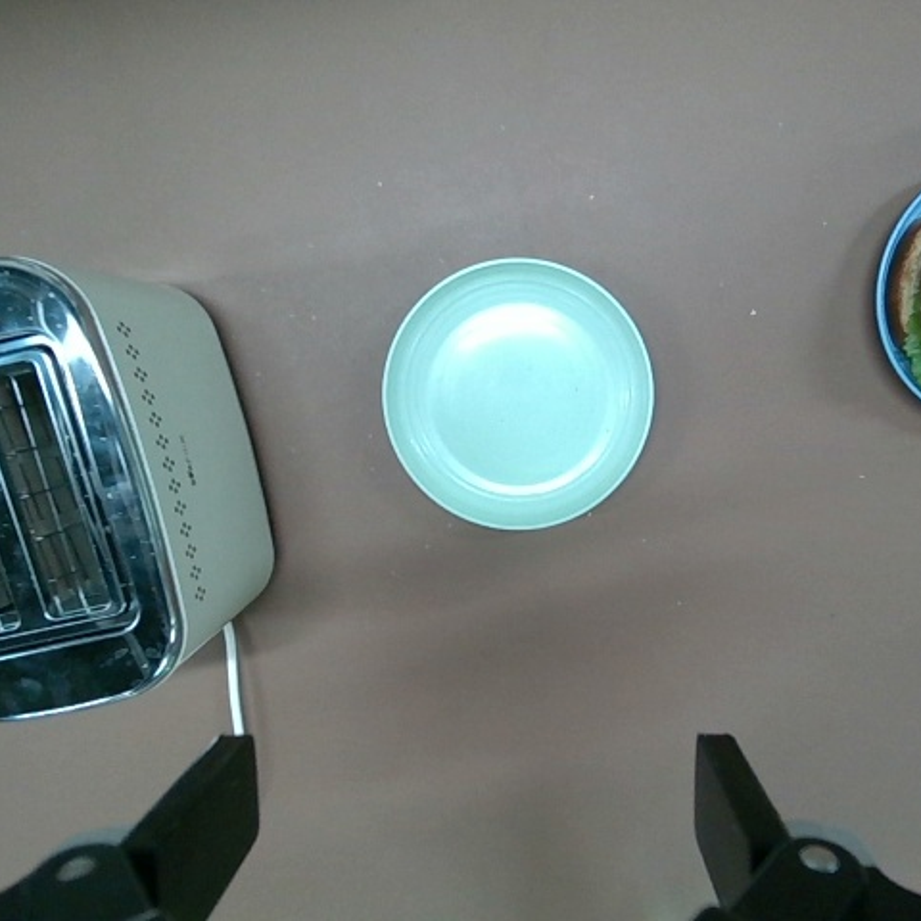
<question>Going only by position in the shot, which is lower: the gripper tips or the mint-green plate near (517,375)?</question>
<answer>The gripper tips</answer>
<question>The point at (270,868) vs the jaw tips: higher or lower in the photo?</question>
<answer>Lower</answer>
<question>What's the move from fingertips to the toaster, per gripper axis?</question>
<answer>Left 225 millimetres, up 13 millimetres, forward 232 millimetres</answer>
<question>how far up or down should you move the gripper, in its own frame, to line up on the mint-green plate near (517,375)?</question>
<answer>Up 97 millimetres</answer>
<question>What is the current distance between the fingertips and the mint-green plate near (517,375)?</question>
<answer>418 millimetres</answer>
